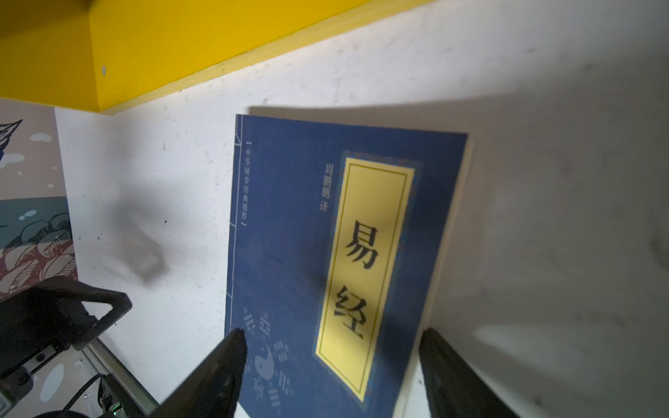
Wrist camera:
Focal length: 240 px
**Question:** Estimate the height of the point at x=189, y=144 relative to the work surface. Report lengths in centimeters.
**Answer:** 0.0

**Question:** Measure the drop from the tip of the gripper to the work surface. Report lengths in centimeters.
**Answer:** 2.8

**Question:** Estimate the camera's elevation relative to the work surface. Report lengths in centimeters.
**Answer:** 10.0

